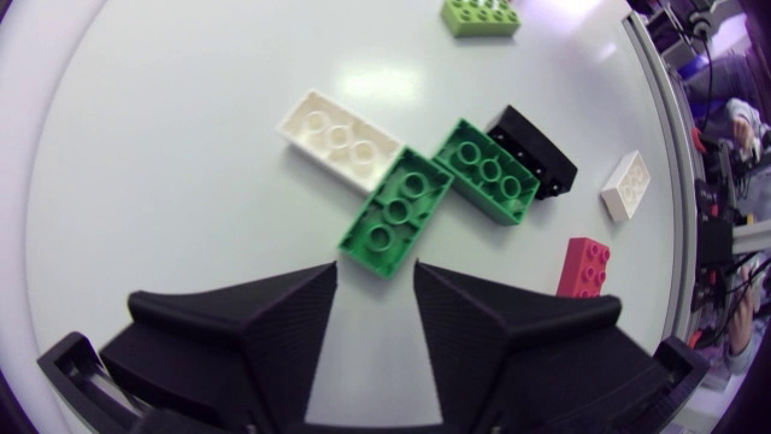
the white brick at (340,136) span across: 3.3 centimetres
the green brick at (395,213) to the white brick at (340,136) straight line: 5.0 centimetres
